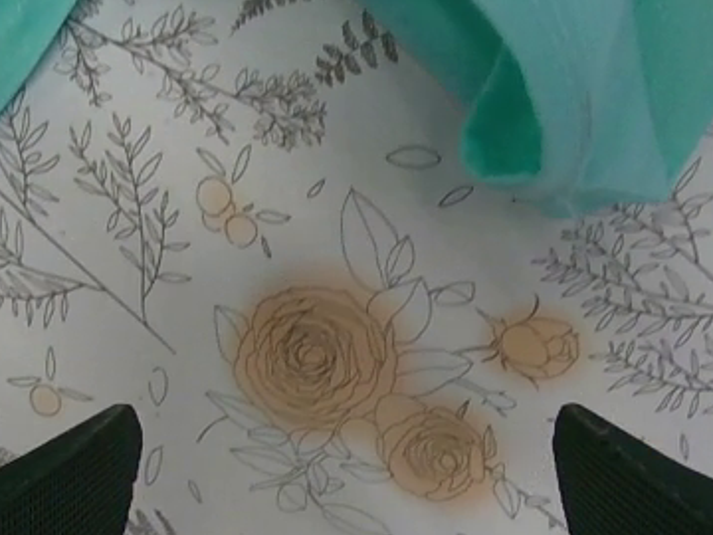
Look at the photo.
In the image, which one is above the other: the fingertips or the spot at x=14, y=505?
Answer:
In the image, the fingertips are above the spot at x=14, y=505.
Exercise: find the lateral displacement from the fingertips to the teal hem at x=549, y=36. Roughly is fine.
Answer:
Something like 0.03m to the right.
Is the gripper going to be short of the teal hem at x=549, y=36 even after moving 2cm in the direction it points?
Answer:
yes
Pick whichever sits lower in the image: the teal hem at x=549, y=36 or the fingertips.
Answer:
The fingertips are lower in the image.
